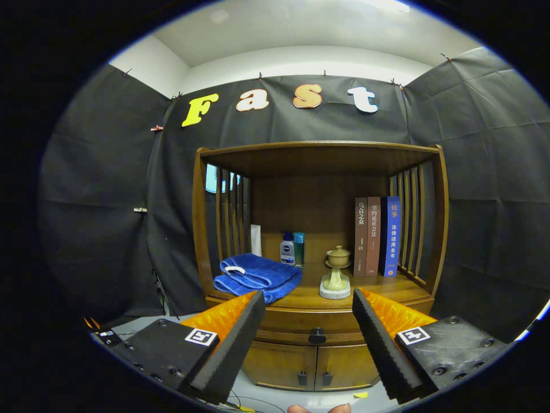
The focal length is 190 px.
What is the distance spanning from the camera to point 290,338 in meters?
0.329

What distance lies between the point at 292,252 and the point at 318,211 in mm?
193

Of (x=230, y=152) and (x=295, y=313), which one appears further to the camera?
(x=230, y=152)

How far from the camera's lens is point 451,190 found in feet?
2.048

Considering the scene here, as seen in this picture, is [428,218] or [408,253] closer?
[408,253]

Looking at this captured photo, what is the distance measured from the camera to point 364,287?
0.398 m

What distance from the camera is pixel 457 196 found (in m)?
0.582

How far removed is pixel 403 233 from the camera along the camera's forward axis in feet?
1.524

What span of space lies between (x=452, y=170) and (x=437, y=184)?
2.117 ft

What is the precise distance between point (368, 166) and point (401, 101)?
3.139 ft

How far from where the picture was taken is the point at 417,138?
2.714ft

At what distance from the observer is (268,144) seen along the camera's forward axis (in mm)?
369

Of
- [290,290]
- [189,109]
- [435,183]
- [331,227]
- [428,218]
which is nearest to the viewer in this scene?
[435,183]

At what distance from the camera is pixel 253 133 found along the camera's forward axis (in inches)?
41.37

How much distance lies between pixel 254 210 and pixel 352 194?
377mm

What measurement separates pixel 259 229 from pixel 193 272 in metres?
0.865

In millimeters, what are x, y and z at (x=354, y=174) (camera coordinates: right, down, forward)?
(273, -134, 607)

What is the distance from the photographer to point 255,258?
20.02 inches

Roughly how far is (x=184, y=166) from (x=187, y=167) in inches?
1.41

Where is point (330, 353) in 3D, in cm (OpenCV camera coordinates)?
(10.5, 38.7, 28.8)

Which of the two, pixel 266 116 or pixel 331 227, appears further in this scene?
pixel 266 116

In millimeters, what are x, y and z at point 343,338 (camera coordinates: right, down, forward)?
(133, 334, 294)

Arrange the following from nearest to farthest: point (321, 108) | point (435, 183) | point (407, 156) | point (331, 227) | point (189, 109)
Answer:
point (435, 183) → point (407, 156) → point (331, 227) → point (321, 108) → point (189, 109)
